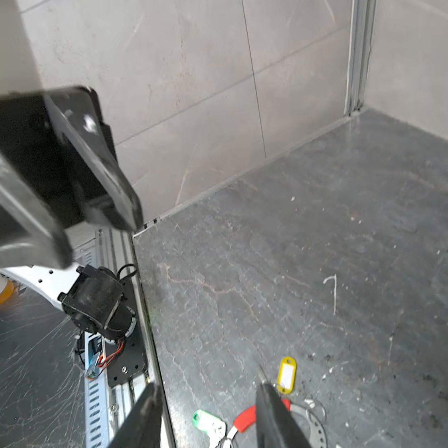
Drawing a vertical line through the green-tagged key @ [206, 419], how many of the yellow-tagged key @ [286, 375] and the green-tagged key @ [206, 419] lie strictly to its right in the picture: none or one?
one
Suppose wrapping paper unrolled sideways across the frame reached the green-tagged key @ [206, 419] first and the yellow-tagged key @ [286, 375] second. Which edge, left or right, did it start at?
left
